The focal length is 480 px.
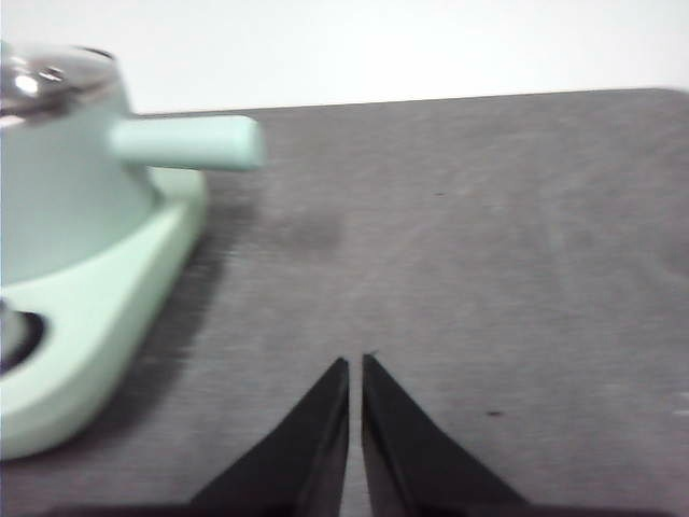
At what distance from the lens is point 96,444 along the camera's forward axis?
0.807 feet

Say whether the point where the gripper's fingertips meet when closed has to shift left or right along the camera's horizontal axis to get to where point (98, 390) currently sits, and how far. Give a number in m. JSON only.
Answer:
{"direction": "left", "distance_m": 0.122}

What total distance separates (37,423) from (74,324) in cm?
4.9

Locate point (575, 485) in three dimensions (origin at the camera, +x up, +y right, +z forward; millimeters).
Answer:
(-100, 98, 214)

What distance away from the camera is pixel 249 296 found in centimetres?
33.8

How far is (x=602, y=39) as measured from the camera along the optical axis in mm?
632

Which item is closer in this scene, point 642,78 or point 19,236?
point 19,236

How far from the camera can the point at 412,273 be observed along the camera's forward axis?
1.150 feet

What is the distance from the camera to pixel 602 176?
1.505 feet

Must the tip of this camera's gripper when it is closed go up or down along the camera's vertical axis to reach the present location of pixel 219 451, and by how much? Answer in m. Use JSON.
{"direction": "down", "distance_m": 0.066}

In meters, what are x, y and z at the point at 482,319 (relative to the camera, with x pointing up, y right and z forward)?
(-0.039, 0.082, 0.306)

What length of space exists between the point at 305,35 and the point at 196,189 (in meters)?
0.377

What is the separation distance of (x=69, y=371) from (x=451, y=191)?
339 millimetres

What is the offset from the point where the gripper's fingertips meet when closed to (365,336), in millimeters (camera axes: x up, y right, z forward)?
(-20, 7, 176)

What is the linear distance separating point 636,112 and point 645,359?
1.442ft

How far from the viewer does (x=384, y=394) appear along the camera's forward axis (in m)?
0.099

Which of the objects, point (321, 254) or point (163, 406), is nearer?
point (163, 406)

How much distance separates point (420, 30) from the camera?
2.082ft

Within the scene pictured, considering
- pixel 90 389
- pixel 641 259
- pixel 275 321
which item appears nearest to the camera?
pixel 90 389

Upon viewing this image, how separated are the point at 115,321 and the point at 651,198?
42.1cm

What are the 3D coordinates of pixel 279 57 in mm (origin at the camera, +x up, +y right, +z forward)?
(270, -100, 660)

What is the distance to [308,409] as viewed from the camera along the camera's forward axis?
93 mm

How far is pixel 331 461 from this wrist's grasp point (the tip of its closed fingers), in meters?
0.035

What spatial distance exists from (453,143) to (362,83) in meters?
0.198

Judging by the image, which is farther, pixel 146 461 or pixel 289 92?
pixel 289 92

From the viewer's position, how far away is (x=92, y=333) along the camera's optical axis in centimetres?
23.3

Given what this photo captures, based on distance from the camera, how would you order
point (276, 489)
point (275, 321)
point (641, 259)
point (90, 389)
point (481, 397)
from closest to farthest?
point (276, 489) < point (90, 389) < point (481, 397) < point (275, 321) < point (641, 259)
